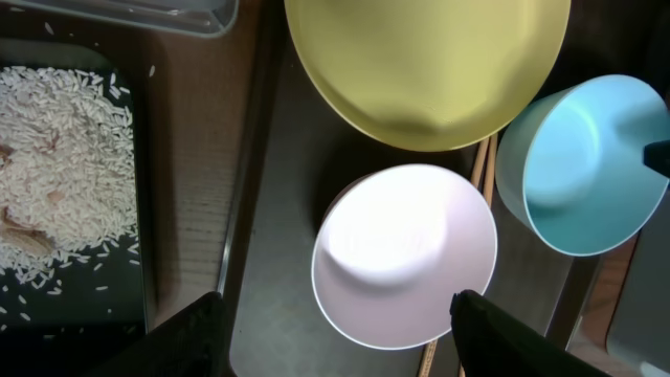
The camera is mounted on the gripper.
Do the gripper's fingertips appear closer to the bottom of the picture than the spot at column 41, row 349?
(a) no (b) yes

a

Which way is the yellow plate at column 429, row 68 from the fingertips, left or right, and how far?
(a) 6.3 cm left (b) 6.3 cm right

b

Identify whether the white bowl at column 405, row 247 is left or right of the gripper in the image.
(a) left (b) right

b

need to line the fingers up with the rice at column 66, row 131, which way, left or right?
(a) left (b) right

a

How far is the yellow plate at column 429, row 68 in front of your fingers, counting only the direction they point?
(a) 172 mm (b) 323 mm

a

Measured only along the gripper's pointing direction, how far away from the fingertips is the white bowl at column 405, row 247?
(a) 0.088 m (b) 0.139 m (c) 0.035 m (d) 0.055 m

b

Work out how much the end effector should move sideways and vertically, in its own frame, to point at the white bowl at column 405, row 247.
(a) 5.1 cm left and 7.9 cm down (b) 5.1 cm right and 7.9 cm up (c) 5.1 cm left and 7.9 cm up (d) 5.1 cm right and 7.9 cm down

d

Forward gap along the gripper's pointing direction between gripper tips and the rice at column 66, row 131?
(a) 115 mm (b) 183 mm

a

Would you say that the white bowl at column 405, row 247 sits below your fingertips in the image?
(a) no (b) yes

a

